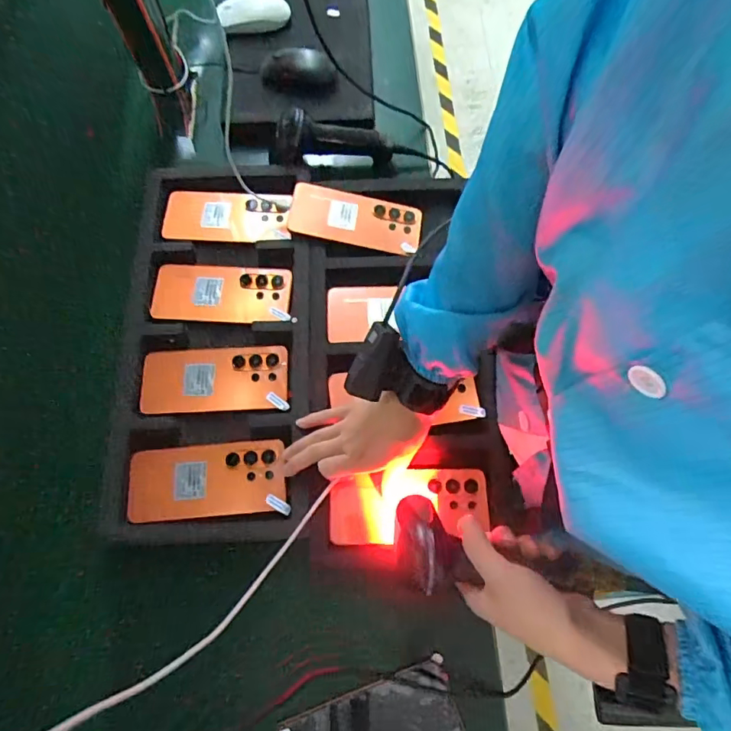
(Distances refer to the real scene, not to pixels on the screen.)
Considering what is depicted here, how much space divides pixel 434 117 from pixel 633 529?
5.256 feet

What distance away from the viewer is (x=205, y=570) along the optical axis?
51.1 cm

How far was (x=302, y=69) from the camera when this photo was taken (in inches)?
28.07

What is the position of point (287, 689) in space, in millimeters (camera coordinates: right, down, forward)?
(-76, 316, 492)

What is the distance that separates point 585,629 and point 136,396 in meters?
0.50

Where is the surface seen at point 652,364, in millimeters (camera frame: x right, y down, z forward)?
(141, -1, 247)

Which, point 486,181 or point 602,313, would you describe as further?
point 486,181

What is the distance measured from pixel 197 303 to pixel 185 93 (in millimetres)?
320

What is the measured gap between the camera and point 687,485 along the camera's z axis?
0.24 meters

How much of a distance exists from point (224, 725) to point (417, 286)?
0.44 m

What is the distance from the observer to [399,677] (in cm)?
50.3

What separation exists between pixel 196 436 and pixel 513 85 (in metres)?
0.46

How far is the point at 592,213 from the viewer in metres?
0.29

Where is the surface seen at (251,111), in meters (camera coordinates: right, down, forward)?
(-0.162, -0.360, 0.714)

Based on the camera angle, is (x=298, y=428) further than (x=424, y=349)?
Yes

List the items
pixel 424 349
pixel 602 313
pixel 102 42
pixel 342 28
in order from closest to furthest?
1. pixel 602 313
2. pixel 424 349
3. pixel 102 42
4. pixel 342 28

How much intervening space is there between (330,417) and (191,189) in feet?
1.27

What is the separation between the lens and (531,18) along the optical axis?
0.28 metres

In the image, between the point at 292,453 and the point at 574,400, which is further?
the point at 292,453

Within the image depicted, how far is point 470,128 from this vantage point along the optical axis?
1.61 meters

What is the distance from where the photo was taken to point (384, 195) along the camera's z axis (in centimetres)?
66.6

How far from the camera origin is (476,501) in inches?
21.44

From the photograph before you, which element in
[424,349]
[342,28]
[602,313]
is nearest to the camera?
[602,313]
